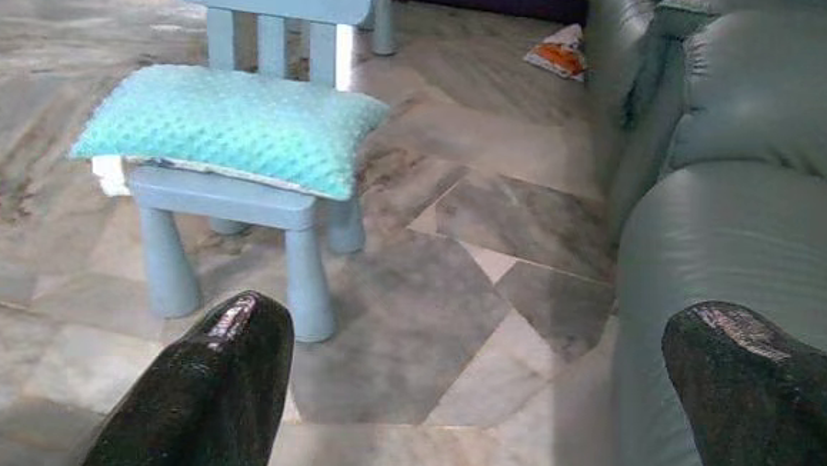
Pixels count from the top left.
[request] Estimate depth: the pillow @ (790, 429). Answer in millimetres. Tell me briefly.
[reply] The camera is separated from the pillow @ (790, 429) by 68mm.
[request] I need the length of the mint cushion @ (272, 130). Answer in millimetres. Tell me briefly.
[reply] A ruler laid along the mint cushion @ (272, 130) would read about 389mm.
